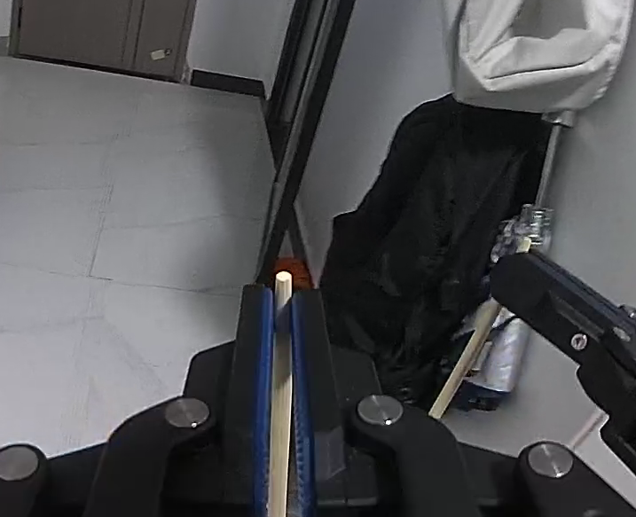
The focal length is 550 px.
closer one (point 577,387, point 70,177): Point 577,387.
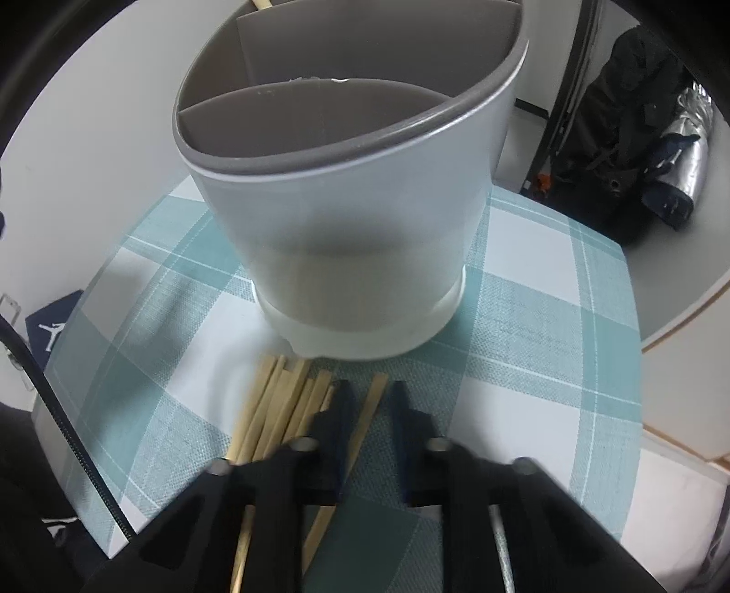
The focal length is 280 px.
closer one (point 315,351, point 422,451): Point 422,451.
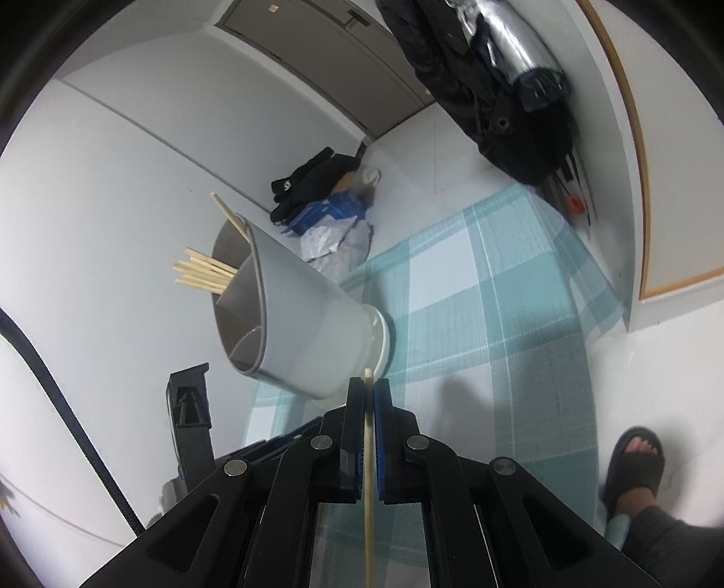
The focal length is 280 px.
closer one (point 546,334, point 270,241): Point 546,334.
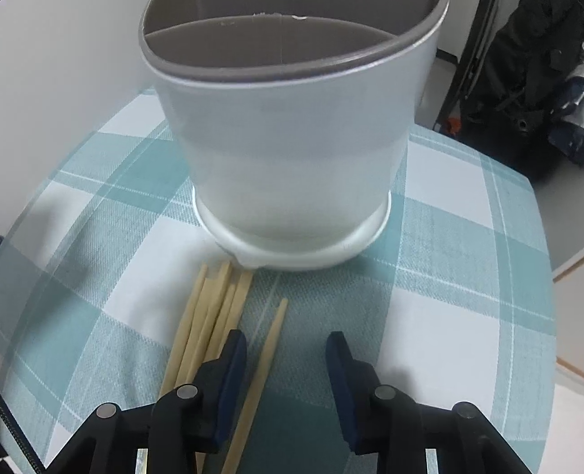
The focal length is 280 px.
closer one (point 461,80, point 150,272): Point 150,272.
